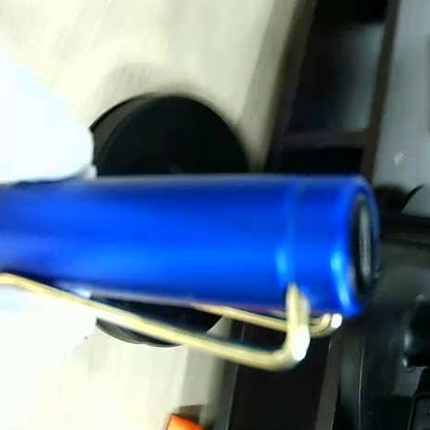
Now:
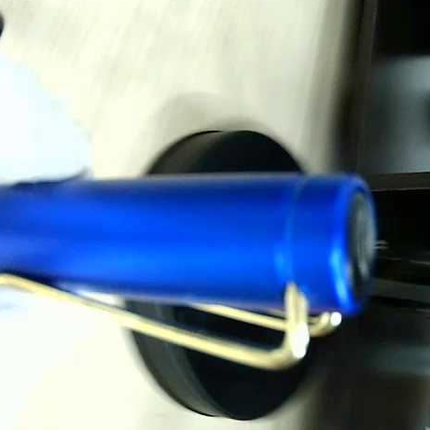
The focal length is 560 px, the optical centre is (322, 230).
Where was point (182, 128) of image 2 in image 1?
[126, 90]
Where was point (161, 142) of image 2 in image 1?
[106, 104]
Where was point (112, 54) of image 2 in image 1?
[67, 31]
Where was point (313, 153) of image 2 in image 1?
[255, 112]
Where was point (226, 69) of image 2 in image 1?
[171, 39]
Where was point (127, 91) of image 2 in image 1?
[79, 61]
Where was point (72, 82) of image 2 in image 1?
[32, 56]
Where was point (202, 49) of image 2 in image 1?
[149, 23]
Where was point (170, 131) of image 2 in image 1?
[115, 93]
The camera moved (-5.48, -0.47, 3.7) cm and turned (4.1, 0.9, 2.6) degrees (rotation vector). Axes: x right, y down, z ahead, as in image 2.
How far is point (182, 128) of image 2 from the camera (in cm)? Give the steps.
Match in image 1: (126, 90)
Lens distortion: too large to triangulate
Estimated depth ≈ 27.5 cm
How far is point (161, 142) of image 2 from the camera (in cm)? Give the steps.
Match in image 1: (106, 104)
Lens distortion: too large to triangulate
Estimated depth ≈ 26.2 cm
